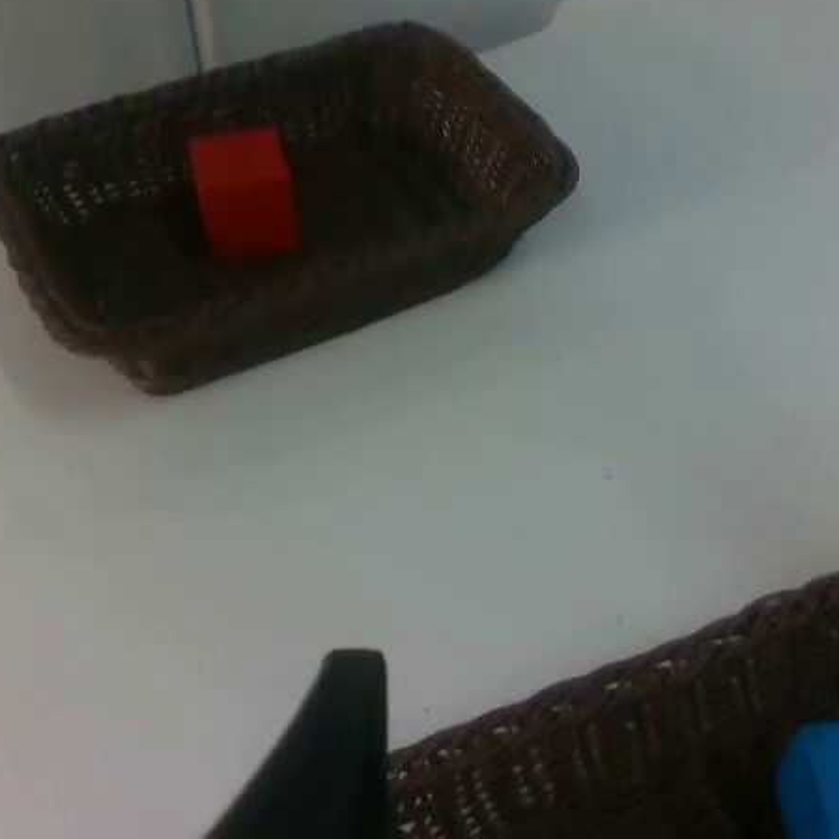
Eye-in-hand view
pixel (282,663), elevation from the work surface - 0.000 m
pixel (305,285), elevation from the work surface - 0.069 m
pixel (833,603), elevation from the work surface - 0.061 m
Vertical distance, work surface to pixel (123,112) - 0.070 m
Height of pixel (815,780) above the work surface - 0.059 m
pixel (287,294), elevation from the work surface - 0.069 m
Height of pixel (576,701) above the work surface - 0.060 m
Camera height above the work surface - 0.450 m
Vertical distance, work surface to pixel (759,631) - 0.061 m
